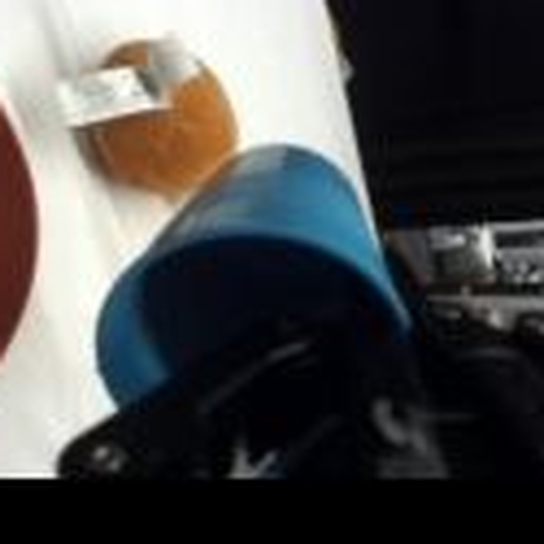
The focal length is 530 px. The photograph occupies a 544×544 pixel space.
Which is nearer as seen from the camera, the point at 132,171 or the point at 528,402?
the point at 528,402

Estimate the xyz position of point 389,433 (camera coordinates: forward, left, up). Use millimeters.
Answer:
(79, -17, -23)

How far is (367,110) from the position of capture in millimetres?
1284

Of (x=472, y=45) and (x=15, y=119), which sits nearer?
(x=15, y=119)

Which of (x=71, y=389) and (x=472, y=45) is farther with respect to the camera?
(x=472, y=45)

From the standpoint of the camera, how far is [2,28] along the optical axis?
0.945ft

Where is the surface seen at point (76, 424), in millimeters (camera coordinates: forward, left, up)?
(332, 117, -90)

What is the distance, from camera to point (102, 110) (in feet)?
0.915

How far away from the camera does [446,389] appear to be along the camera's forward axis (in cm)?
10.6

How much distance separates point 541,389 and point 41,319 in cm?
28.5

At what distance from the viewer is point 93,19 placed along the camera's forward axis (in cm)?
34.3

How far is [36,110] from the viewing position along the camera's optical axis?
12.13 inches

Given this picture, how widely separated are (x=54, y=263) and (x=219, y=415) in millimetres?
255

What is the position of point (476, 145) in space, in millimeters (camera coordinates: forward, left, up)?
(1030, -414, 255)

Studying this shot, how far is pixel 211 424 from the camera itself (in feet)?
0.312

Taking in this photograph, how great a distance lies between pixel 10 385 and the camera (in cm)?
29.7

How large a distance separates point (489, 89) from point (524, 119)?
0.107m

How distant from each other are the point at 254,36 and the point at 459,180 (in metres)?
0.653

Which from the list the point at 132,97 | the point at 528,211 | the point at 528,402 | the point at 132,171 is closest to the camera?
the point at 528,402

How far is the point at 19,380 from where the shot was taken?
0.988 ft

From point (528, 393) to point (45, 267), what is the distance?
11.32 inches

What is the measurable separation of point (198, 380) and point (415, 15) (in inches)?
48.02

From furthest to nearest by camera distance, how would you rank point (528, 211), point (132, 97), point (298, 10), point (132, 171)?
1. point (528, 211)
2. point (298, 10)
3. point (132, 171)
4. point (132, 97)
